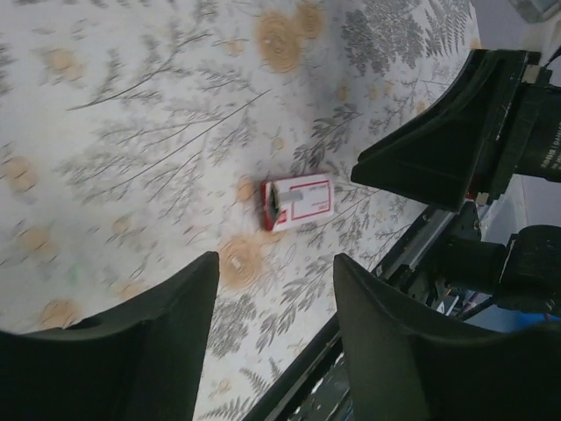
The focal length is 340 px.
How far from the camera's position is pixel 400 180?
0.250 metres

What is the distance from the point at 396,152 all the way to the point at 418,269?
0.692ft

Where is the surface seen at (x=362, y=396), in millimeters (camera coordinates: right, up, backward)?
(23, -52, -97)

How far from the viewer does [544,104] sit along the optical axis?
0.208 m

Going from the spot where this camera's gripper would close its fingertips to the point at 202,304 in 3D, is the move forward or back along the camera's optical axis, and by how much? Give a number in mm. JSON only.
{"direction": "back", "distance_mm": 30}

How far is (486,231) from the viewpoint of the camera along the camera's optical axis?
541mm

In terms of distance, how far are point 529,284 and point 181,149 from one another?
35.4 centimetres

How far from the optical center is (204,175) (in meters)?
0.232

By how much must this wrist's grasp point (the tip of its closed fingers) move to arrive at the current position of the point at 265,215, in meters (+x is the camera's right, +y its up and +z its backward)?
(-0.010, 0.018, -0.115)

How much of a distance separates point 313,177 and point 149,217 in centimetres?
13.3

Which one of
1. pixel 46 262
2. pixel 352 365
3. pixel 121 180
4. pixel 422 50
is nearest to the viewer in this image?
pixel 352 365

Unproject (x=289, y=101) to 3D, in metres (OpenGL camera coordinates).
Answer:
(0.006, 0.092, -0.275)

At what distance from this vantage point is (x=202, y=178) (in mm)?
231

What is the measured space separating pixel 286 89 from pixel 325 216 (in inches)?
4.26

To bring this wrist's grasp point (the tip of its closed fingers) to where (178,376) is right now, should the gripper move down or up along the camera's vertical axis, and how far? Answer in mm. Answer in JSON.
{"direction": "down", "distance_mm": 25}

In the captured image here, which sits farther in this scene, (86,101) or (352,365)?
(86,101)

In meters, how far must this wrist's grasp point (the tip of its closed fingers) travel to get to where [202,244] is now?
0.100

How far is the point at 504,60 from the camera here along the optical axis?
0.618 ft

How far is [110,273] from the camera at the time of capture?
0.198 m

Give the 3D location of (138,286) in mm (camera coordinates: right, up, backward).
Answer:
(-89, -44, -209)

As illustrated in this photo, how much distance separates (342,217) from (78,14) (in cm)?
24.5

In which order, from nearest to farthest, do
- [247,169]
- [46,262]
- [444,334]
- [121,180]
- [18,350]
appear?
[18,350] → [444,334] → [46,262] → [121,180] → [247,169]

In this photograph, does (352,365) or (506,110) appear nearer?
(352,365)

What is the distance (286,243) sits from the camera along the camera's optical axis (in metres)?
0.282

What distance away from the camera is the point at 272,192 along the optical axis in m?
0.257

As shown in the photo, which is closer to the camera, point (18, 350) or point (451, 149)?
point (18, 350)

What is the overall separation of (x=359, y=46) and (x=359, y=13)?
0.100 feet
